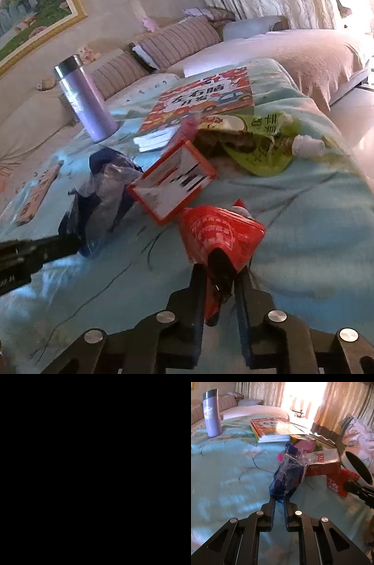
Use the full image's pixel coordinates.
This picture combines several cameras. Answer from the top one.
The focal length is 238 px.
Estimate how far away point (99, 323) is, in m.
0.156
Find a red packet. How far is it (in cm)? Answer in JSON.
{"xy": [222, 236], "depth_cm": 10.9}
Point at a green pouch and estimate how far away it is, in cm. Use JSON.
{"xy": [259, 144], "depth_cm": 21.6}
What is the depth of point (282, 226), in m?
0.162
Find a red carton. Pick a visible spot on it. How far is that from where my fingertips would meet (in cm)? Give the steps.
Where the fingertips would meet: pixel (219, 275), depth ~ 12.9 cm
Red carton: pixel (172, 186), depth ~ 17.5 cm
Forward = object depth - fingertip depth = 17.5 - 12.9 = 4.6 cm
Right of the fingertips ~ -3.4 cm
Down from the fingertips ~ -5.4 cm
Straight-line distance = sqrt(forward**2 + right**2 + down**2) = sqrt(4.6**2 + (-3.4)**2 + (-5.4)**2) = 7.9 cm
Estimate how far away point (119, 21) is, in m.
1.571
